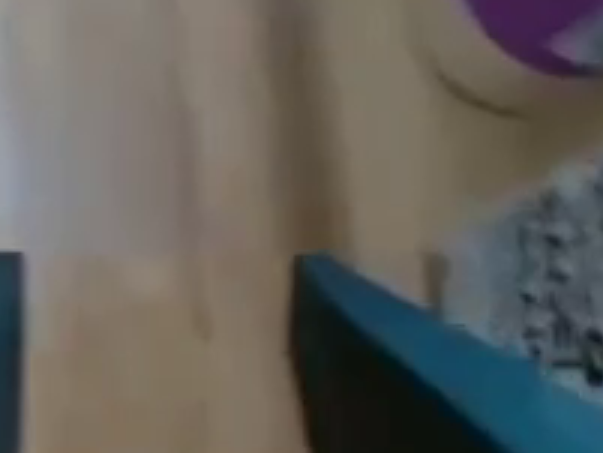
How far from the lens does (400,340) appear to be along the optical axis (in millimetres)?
87

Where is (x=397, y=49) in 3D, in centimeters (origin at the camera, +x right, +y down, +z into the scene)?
(2.1, -4.1, 23.4)

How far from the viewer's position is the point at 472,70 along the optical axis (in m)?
0.227

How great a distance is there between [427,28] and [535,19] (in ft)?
0.104

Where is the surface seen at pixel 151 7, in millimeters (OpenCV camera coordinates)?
(-41, -60, 264)

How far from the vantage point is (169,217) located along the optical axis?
248 millimetres

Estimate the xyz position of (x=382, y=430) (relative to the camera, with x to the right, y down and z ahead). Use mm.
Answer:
(6, 17, 86)

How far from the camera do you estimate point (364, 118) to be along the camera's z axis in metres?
0.226

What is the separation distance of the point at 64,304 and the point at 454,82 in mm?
104

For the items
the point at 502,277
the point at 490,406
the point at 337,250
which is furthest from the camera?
the point at 337,250

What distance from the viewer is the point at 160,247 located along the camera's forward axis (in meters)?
0.245

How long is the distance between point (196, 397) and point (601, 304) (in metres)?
0.100

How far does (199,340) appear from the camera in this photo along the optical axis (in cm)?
24.1

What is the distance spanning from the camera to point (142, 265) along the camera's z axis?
0.241 metres

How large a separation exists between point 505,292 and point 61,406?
10.0 centimetres

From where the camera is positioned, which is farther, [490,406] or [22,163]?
[22,163]

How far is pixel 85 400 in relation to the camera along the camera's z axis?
226 mm

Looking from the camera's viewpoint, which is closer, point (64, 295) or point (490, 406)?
point (490, 406)

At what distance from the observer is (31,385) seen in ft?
0.730

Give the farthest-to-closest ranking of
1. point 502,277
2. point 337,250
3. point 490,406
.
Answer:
point 337,250 → point 502,277 → point 490,406

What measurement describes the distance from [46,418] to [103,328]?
25 mm

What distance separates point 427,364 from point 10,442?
39 millimetres
